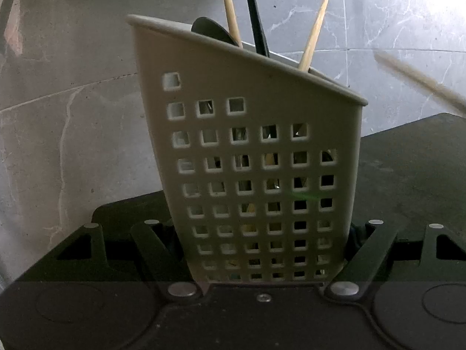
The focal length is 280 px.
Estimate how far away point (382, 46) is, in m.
0.40
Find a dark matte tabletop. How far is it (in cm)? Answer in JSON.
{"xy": [426, 183], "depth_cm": 27.8}
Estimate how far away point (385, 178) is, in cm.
30.1
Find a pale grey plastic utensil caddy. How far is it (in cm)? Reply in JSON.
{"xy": [249, 154], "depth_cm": 8.5}
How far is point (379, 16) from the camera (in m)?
0.38
